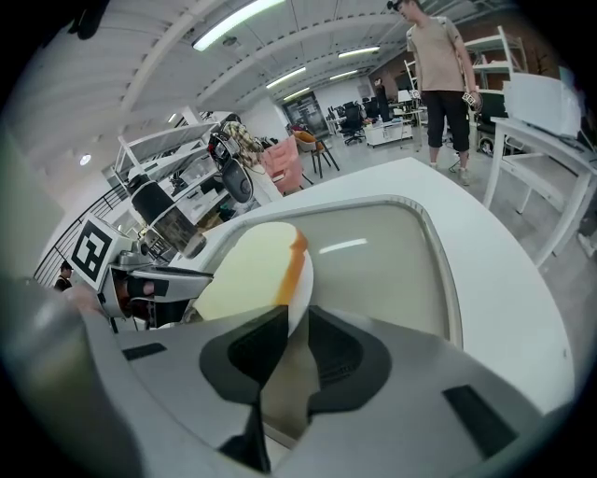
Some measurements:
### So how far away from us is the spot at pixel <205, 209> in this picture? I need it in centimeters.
It's roughly 170.1 centimeters from the lens.

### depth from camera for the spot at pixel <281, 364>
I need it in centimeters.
Its depth is about 9.2 centimeters.

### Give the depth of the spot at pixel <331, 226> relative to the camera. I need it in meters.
About 0.188 meters from the camera.

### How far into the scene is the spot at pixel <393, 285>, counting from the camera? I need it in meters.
Somewhere near 0.101 meters.

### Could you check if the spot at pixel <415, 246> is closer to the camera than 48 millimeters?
No.

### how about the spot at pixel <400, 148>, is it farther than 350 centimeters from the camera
No.

